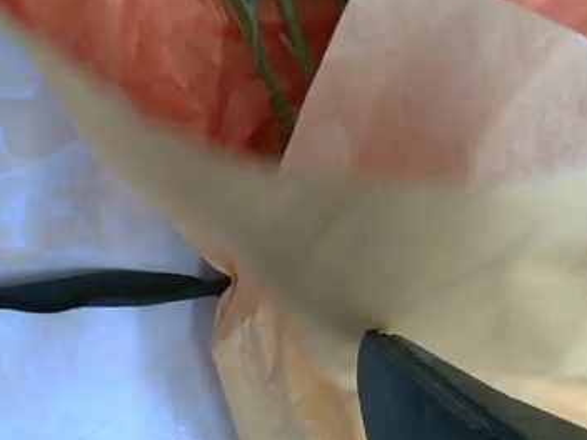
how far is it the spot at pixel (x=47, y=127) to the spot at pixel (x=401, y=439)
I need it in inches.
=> 8.2 inches
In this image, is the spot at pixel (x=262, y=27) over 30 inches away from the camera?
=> no
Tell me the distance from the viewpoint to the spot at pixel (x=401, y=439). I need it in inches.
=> 5.1 inches
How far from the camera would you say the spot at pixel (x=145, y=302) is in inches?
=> 12.1 inches
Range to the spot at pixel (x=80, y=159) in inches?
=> 11.5 inches
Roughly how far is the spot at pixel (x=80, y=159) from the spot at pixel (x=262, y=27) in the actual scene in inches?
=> 3.7 inches
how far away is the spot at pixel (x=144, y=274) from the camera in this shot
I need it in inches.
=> 12.2 inches
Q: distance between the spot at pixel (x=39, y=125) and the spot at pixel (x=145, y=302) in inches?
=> 3.5 inches
